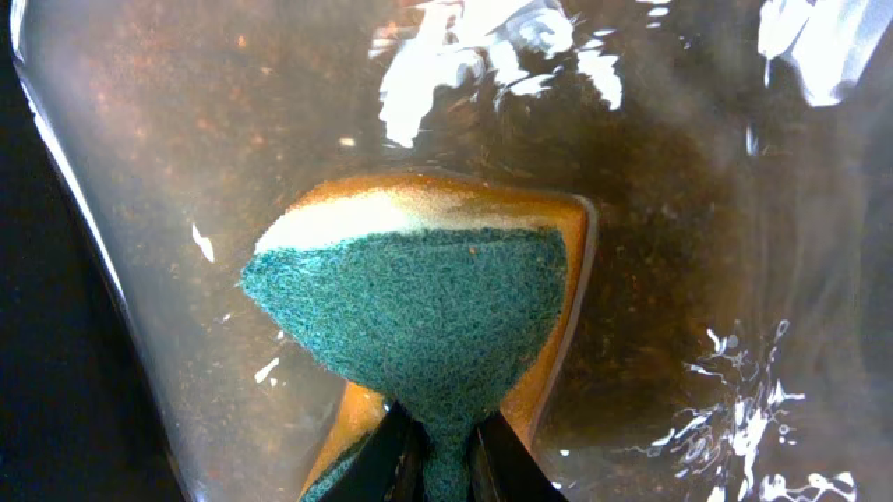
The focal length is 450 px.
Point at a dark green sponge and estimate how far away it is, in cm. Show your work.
Pixel: (420, 311)
Edges: (355, 381), (525, 230)
Size in pixels = √((525 - 355)² + (381 - 230)²) = 227 px
Real size ≈ 4.0 cm
Distance = focal length · real size / size in pixels = 450 · 4.0 / 227 = 7.9 cm
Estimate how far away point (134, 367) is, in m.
0.110
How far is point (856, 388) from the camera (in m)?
0.083
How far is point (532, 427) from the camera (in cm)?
10.1
